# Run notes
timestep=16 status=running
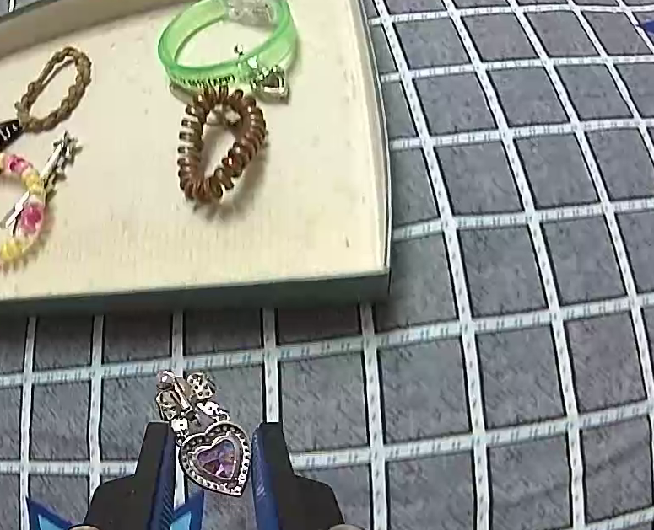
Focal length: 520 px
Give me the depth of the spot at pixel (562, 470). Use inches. 6.8 inches
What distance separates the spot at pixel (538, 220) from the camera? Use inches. 8.3 inches
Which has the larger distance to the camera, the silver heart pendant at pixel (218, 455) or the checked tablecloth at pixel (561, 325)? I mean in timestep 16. the checked tablecloth
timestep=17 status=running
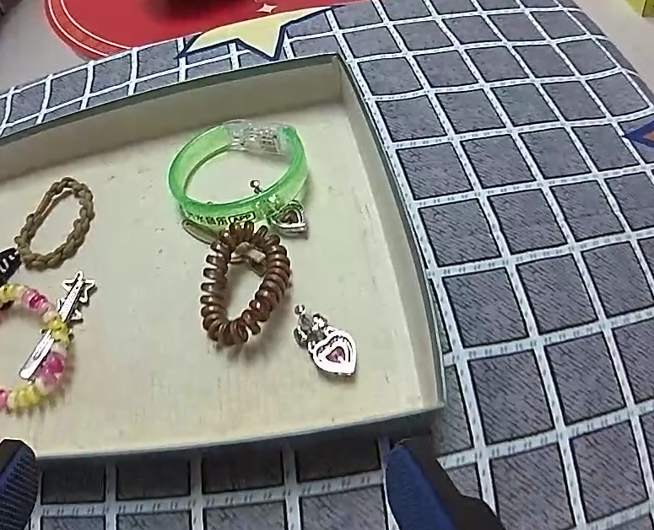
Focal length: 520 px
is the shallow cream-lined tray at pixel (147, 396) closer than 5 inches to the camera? no
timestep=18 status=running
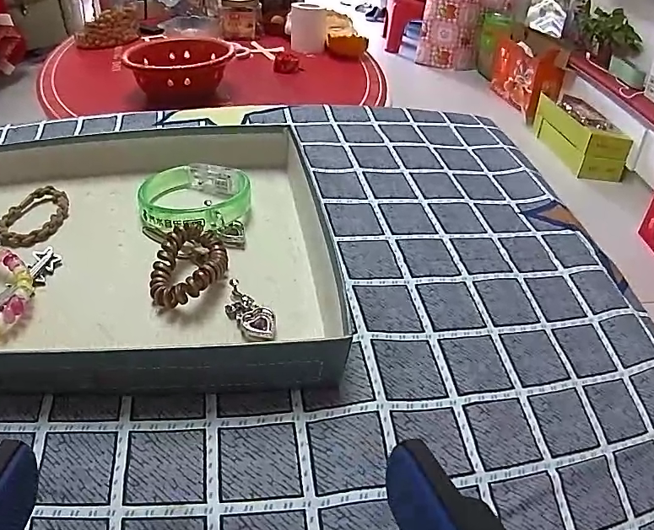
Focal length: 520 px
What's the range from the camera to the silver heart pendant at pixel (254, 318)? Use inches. 10.3 inches
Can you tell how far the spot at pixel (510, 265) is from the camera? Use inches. 13.0 inches
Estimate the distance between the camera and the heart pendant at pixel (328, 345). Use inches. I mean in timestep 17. 8.7 inches
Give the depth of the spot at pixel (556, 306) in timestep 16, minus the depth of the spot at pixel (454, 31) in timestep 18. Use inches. -83.7 inches
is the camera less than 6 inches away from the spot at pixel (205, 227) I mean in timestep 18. no
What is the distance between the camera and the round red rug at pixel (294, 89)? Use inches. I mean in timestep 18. 33.1 inches
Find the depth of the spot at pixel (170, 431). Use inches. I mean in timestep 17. 8.1 inches
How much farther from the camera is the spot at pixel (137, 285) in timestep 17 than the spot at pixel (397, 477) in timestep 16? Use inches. 2.6 inches
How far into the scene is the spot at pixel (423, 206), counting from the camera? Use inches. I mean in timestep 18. 14.7 inches
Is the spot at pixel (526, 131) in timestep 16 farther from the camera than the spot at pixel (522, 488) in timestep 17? yes
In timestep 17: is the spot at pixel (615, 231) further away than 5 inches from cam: yes
